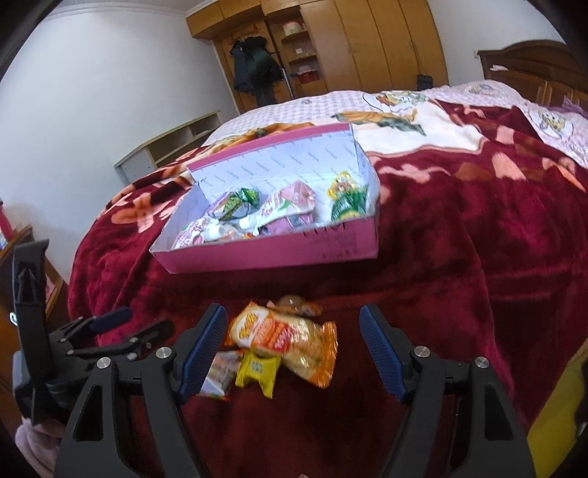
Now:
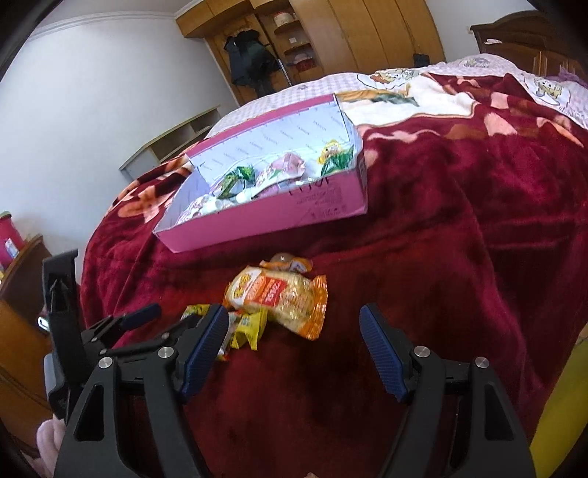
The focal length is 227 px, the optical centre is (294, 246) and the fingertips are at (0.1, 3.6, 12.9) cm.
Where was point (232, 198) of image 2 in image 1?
[234, 221]
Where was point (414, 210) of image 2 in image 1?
[424, 258]
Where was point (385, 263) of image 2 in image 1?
[395, 315]
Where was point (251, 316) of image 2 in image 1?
[262, 362]
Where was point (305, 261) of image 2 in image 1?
[314, 307]
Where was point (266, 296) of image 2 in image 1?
[276, 342]
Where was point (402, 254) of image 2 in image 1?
[412, 307]
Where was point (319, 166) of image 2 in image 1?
[329, 198]
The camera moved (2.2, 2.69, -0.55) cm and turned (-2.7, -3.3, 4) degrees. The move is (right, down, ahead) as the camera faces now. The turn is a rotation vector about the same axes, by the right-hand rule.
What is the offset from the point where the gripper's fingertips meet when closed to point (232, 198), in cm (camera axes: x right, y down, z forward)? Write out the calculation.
In image 1: (234, 221)
Lens distortion: too large to triangulate
Estimated depth ≈ 31.7 cm
Right of the camera ≈ -9.1 cm
Down from the camera ≈ -7.1 cm
Offset = (right, down, depth) - fingertips = (-9.1, -7.1, 31.7) - (0.1, 3.6, 12.9) = (-9.2, -10.7, 18.8) cm
Is that point where the fingertips would close? no
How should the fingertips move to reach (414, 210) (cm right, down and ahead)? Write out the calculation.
In image 1: (424, 258)
Lens distortion: too large to triangulate
Estimated depth ≈ 18.2 cm
Right of the camera ≈ 10.8 cm
Down from the camera ≈ -3.2 cm
Offset = (right, down, depth) - fingertips = (10.8, -3.2, 18.2) - (0.1, 3.6, 12.9) = (10.7, -6.8, 5.3) cm
Is that point where the fingertips would close? no
